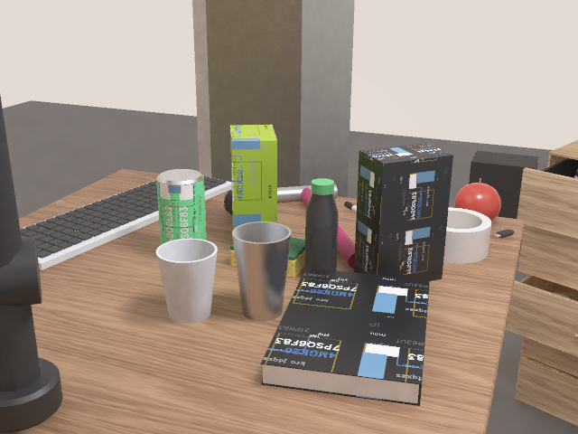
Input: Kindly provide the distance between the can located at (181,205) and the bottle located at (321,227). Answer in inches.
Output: 7.9 inches
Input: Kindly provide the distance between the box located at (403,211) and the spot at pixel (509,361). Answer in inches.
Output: 71.5 inches
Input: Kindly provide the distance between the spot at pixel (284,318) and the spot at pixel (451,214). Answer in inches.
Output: 15.5 inches
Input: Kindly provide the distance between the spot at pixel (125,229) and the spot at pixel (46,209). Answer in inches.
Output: 7.8 inches
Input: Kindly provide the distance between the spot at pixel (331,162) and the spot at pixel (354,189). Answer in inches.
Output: 67.8 inches
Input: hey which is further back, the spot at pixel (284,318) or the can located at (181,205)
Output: the can located at (181,205)
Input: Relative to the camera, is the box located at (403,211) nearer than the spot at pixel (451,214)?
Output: yes
